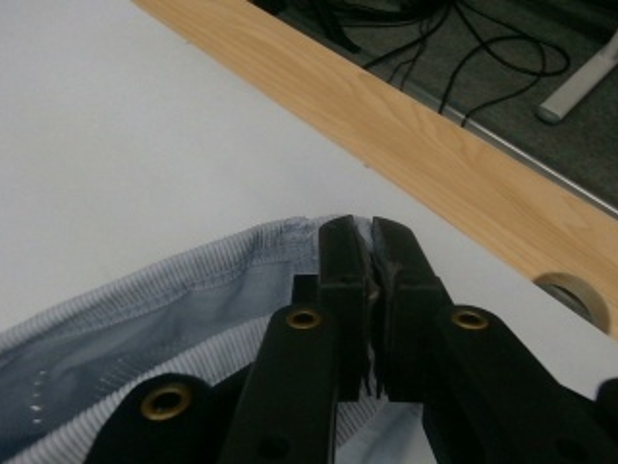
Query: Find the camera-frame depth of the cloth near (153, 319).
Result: Around 8.6 in.
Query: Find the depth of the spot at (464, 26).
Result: Around 57.2 in.
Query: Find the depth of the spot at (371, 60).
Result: Around 53.4 in.
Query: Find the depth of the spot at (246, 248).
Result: Around 9.1 in.
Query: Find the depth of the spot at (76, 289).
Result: Around 9.5 in.
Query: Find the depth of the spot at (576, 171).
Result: Around 44.0 in.
